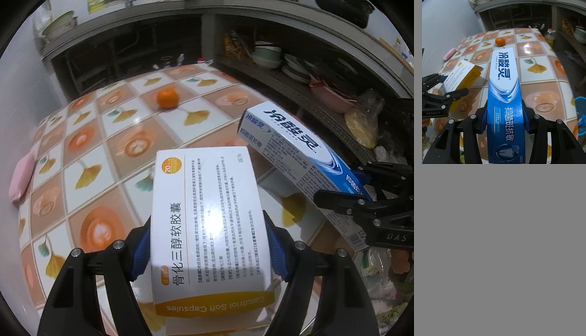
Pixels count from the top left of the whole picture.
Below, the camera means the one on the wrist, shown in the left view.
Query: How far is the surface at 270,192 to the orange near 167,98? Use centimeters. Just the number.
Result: 21.4
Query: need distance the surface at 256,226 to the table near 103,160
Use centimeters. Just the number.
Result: 22.2
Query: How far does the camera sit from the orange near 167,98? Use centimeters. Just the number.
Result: 24.2
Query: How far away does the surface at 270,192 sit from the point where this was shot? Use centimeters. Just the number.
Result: 17.9
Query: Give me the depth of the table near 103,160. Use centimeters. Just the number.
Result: 20.2
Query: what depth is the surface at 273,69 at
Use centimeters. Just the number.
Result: 67.7
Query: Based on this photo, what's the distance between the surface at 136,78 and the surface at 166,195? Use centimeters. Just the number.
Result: 41.9
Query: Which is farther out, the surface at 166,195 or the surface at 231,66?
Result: surface at 231,66
